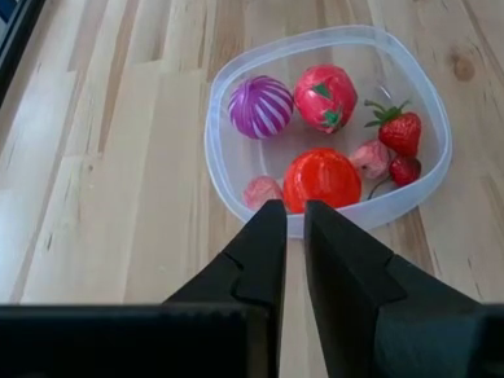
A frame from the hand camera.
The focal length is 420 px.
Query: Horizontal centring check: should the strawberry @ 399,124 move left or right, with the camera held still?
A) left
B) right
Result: A) left
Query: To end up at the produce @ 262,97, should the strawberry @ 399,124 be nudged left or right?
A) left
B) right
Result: A) left
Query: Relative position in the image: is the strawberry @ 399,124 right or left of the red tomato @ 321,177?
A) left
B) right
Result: B) right
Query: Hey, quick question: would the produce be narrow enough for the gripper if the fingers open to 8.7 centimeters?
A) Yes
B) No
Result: A) Yes
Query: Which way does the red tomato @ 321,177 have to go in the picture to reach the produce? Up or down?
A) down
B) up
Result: B) up
